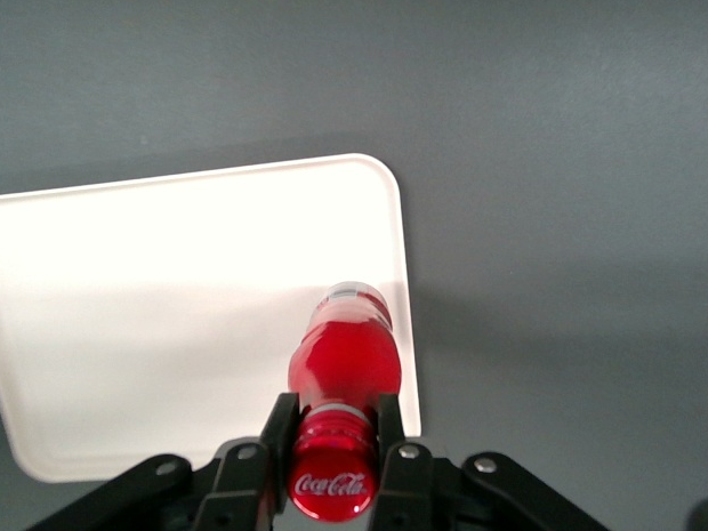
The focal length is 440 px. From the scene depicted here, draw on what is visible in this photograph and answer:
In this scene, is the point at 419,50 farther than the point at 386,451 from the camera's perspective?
Yes

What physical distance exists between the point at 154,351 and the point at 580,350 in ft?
1.106

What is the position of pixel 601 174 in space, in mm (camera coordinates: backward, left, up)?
(-309, -176, 65)

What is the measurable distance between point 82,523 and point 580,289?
1.080 ft

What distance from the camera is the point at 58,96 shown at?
32.3 cm

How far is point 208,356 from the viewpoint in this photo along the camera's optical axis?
35.5 cm

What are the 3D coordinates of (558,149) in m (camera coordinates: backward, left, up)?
(-0.308, -0.145, 0.082)

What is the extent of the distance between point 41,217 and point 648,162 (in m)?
0.452

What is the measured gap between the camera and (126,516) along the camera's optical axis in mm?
90

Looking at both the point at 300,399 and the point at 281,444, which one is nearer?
the point at 281,444

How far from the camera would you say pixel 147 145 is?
326mm

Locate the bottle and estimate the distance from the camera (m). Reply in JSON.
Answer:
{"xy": [342, 363], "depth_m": 0.156}

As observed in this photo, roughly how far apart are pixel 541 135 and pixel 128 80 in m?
0.298

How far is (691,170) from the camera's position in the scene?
0.998 ft

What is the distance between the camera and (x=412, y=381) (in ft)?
1.139

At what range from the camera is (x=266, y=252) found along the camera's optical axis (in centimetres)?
33.5

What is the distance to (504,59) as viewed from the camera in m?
0.299

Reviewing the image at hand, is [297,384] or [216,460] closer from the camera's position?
[216,460]

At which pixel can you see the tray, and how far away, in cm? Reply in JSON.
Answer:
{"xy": [161, 323], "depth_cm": 35.2}
